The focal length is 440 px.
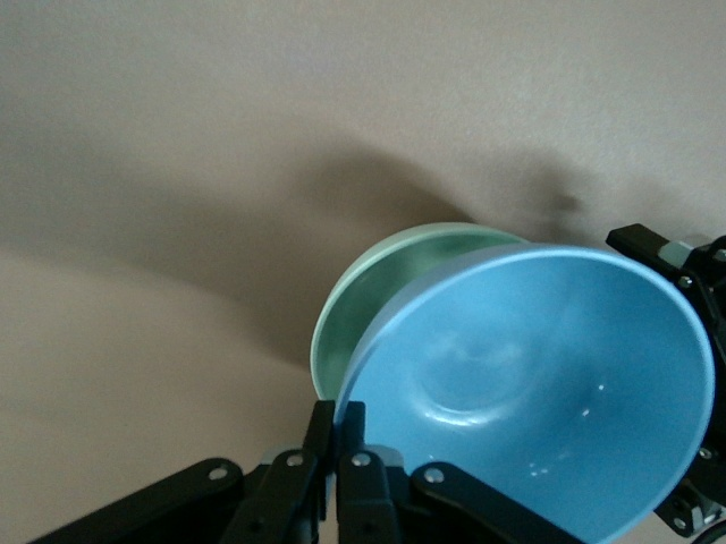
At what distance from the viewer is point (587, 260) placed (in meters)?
0.152

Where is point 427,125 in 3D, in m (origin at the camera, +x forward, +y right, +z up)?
(0.217, 0.030, 0.075)

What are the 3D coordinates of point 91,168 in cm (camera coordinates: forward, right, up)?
(21.4, -13.5, 5.3)

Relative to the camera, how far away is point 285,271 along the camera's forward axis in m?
0.244

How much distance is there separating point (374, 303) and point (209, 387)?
12.9cm

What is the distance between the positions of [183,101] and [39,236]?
0.348ft

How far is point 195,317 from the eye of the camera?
0.252 metres

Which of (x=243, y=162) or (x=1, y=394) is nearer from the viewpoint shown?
(x=243, y=162)

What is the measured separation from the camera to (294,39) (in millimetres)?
197

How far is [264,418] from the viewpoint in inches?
11.27

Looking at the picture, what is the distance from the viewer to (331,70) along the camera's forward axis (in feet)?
0.669

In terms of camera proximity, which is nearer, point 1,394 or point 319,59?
point 319,59

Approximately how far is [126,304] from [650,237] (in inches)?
10.54

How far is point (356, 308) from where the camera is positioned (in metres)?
0.214

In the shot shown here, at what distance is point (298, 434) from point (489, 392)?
152 mm

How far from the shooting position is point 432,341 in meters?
0.181

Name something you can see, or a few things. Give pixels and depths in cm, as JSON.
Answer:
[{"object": "green bowl", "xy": [369, 297], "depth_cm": 21.5}, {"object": "blue bowl", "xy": [533, 387], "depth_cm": 18.9}]

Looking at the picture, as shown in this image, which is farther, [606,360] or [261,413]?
[261,413]
